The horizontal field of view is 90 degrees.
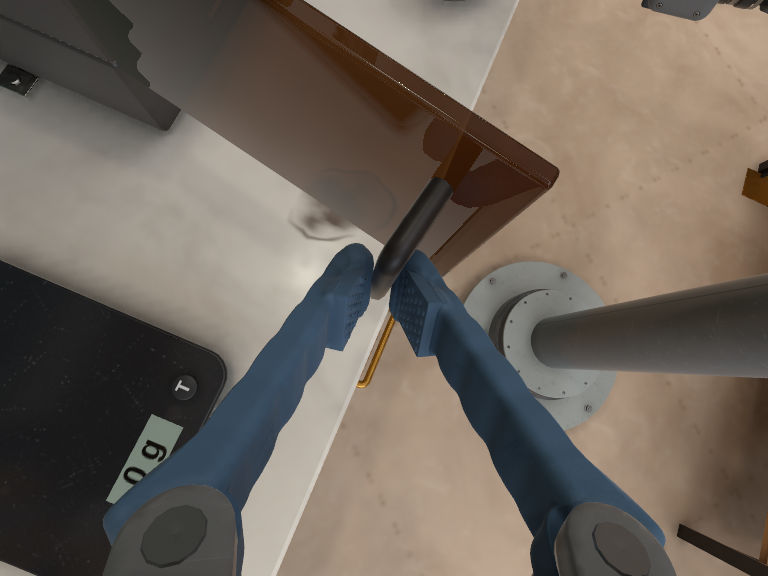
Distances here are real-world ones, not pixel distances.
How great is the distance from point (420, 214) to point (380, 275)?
2.7cm

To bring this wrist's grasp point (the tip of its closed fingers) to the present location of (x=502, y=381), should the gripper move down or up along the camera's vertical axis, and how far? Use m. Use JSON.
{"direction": "down", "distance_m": 0.031}

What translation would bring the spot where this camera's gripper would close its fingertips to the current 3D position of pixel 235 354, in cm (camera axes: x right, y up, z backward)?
(-11.5, -5.7, -12.3)

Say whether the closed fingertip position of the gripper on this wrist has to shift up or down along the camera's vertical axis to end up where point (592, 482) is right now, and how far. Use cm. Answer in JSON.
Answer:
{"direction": "down", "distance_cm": 4.6}

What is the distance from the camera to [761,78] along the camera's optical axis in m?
1.561

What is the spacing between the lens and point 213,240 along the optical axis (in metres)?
0.314

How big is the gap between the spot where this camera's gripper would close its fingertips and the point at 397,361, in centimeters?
105.5

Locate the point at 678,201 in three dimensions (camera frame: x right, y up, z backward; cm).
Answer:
(108.7, 31.9, -141.5)

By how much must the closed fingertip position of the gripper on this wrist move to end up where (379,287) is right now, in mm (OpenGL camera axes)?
(-1, -4, 13)

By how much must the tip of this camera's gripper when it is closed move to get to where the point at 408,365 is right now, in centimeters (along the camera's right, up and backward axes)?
(7.8, -24.8, -102.8)

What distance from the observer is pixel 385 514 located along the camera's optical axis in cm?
112.0

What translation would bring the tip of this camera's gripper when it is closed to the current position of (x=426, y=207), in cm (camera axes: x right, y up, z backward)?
(1.6, 2.4, 4.2)

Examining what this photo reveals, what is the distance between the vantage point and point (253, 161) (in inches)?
13.00

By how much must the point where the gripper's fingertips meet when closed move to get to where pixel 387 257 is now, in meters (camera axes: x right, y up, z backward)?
(0.002, 0.006, 0.043)

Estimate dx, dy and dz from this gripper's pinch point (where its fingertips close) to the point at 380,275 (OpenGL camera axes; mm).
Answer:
(0, 0, 34)

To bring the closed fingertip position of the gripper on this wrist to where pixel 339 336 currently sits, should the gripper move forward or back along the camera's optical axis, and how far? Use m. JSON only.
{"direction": "back", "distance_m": 0.033}

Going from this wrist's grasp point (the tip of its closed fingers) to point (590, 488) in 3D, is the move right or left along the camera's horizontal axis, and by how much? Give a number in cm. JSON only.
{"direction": "right", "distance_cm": 4.5}

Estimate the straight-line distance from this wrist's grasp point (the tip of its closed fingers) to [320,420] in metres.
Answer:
0.169
